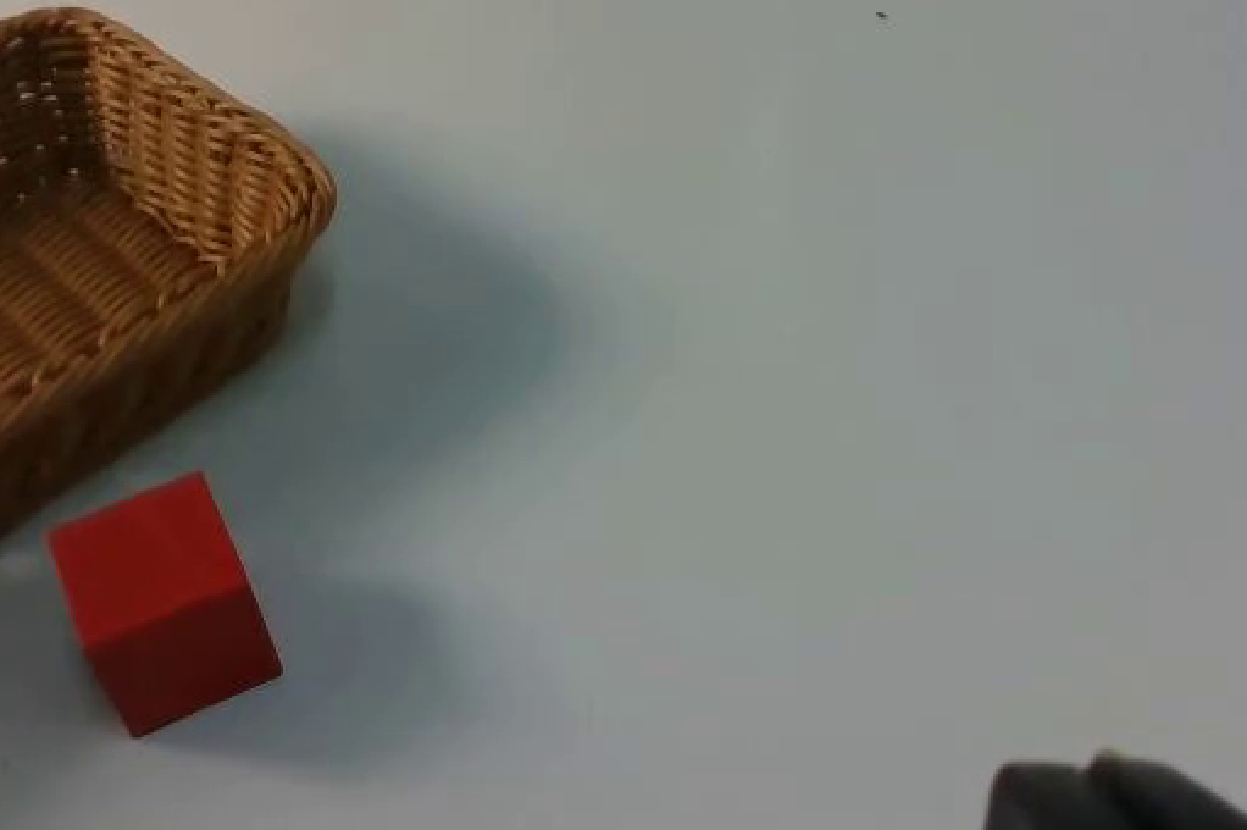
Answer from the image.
Can u tell how long the cube is
A rough figure will do.
=> 68 millimetres
Estimate the cube's real width, not how big it looks in the image. A rough figure will do.
=> 49 millimetres
So how far away from us is the cube in this picture? A rough figure will do.
=> 415 millimetres
